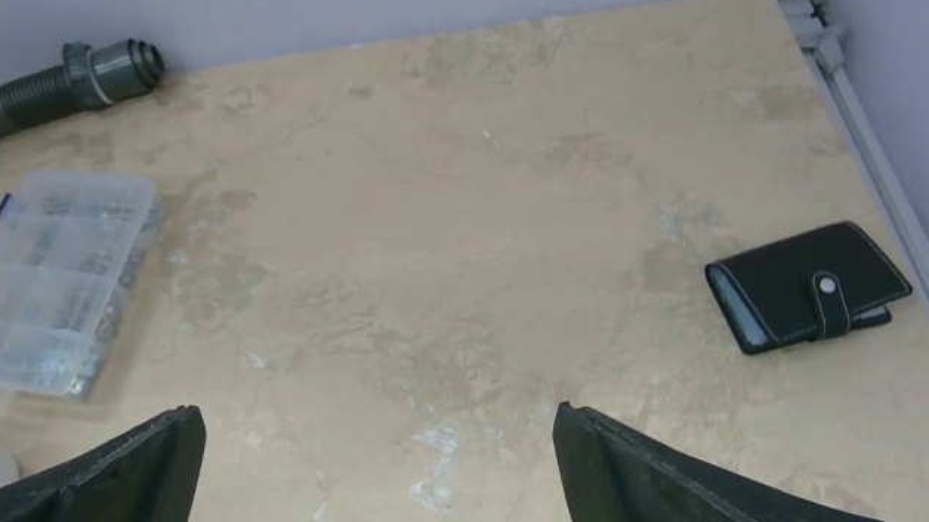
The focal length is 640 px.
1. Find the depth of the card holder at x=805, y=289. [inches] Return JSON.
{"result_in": 17.4}
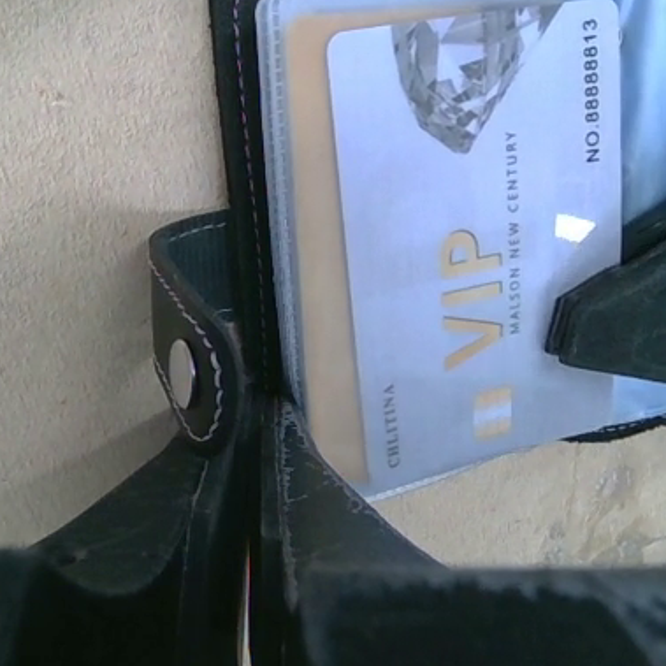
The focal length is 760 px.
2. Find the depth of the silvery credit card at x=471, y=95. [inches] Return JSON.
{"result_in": 5.0}
